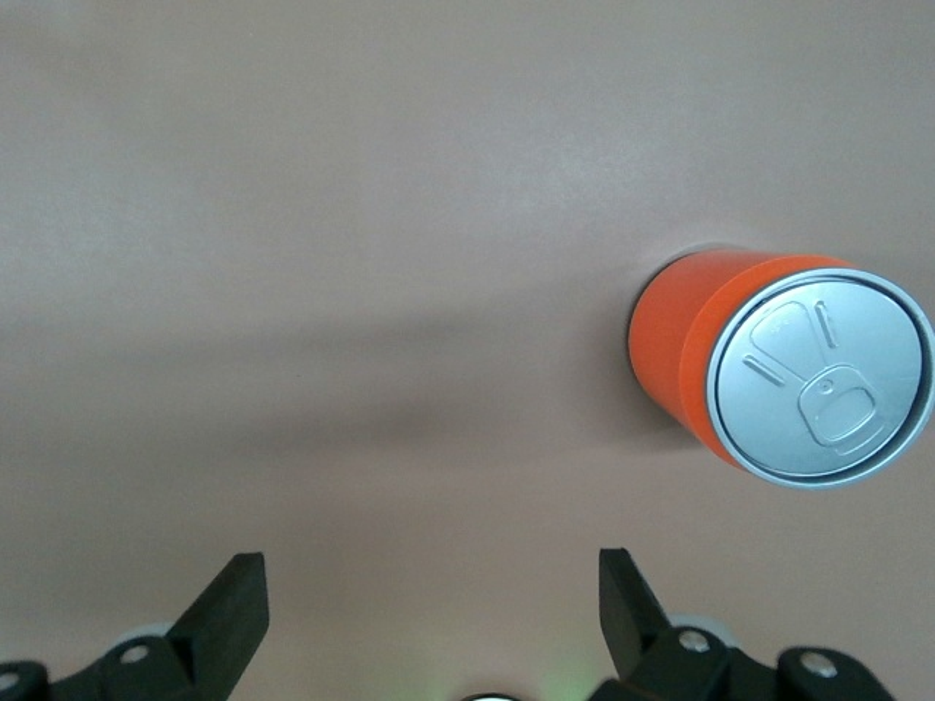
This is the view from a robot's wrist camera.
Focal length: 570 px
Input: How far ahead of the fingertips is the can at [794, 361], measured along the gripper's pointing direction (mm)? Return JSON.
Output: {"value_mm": 241}
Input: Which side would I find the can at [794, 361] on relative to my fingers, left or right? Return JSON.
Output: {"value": "right"}
